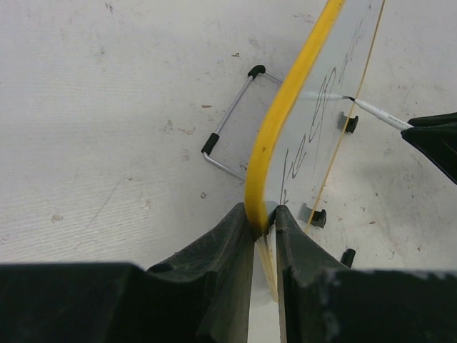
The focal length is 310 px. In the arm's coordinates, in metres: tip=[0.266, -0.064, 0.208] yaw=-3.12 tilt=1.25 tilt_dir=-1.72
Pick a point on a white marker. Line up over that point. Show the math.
White marker: at (380, 114)
Going straight down, the gripper lands at: (262, 210)
Gap right in the image ≈ 0.176 m
Gap up in the image ≈ 0.141 m
Image right, in the arm's axes = (cos(yaw), sin(yaw)) = (cos(-3.12), sin(-3.12)) = (-1.000, -0.022)
Image up, in the arm's axes = (-sin(yaw), cos(yaw)) = (0.022, -1.000)
Move = gap right · image right + gap up · image up = 0.176 · (-1.000, -0.022) + 0.141 · (0.022, -1.000) = (-0.173, -0.145) m
Goal = tip + move = (0.266, -0.064) + (-0.173, -0.145) = (0.093, -0.209) m
Length of the move = √((-0.173)² + (-0.145)²) = 0.226 m
Lined up before moving (within 0.02 m)? 0.226 ≥ 0.02, so no
